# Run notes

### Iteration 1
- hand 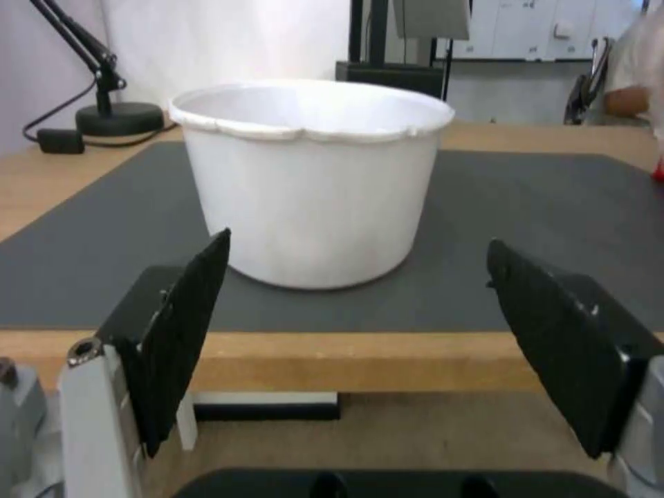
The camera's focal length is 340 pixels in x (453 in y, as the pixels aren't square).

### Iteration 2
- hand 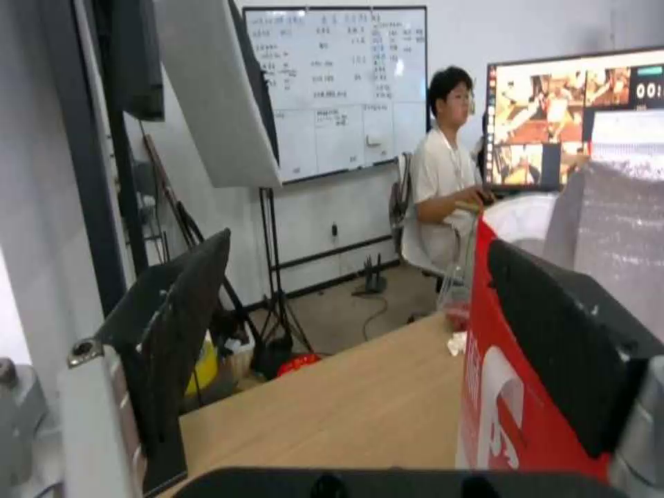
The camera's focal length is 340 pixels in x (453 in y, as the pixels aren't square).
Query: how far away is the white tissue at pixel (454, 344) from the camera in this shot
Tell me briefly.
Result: Roughly 67.8 centimeters.
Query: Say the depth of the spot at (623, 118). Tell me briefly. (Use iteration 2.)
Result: Approximately 33.2 centimeters.
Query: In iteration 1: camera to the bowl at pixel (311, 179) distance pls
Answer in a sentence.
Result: It's roughly 21.6 centimeters from the lens.
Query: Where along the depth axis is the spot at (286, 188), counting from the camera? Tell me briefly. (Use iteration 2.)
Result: About 303.3 centimeters from the camera.
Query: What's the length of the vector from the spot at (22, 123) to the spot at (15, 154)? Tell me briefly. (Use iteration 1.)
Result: Roughly 36.2 centimeters in a straight line.
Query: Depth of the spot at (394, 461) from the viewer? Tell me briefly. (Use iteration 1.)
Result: Estimated at 107.2 centimeters.
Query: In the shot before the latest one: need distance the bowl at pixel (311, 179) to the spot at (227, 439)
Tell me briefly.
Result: 108.4 centimeters
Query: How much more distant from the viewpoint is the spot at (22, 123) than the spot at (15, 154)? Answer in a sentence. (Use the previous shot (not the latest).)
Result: It's 25.8 centimeters farther away.
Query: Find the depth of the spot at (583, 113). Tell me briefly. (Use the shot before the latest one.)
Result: 205.7 centimeters, roughly.
